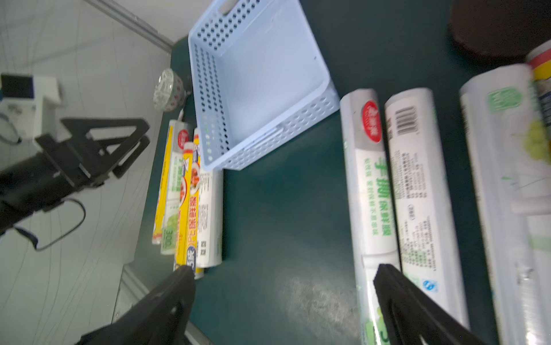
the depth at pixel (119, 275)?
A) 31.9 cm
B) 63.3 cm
B) 63.3 cm

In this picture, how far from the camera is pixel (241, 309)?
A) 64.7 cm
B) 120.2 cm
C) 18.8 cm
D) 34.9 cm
D) 34.9 cm

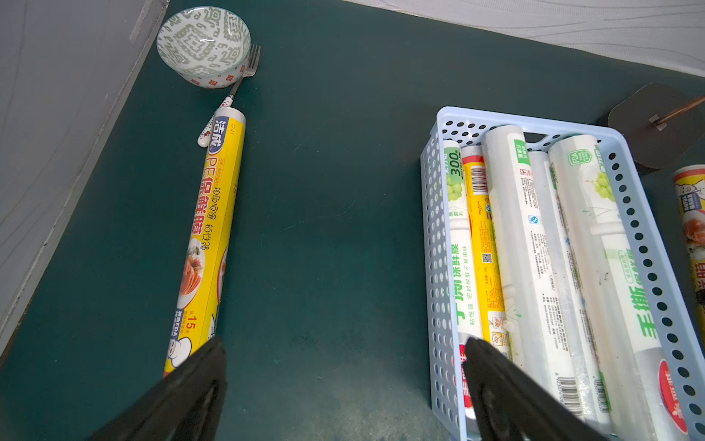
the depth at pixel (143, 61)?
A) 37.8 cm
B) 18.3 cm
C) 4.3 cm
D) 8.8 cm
A) 37.8 cm

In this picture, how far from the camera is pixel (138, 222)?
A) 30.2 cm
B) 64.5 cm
A) 30.2 cm

